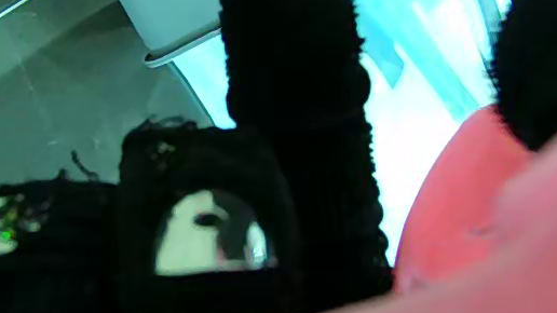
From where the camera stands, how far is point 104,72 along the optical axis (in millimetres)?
520

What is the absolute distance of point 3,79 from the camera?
0.457 m

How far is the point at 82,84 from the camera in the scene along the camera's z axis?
1.655ft

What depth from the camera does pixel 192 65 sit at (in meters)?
0.587

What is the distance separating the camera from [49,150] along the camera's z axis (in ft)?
1.554

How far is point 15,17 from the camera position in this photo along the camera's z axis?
0.471 meters

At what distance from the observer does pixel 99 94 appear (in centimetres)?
51.4

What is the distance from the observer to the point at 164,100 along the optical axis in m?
0.559
